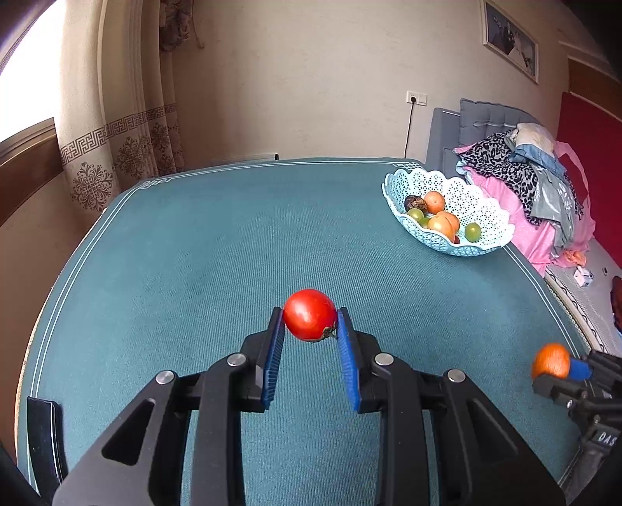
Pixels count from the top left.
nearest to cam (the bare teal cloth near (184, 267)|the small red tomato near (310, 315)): small red tomato
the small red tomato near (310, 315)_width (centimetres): 2.7
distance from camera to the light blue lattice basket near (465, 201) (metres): 0.358
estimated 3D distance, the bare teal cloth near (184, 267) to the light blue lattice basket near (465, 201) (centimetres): 45.9
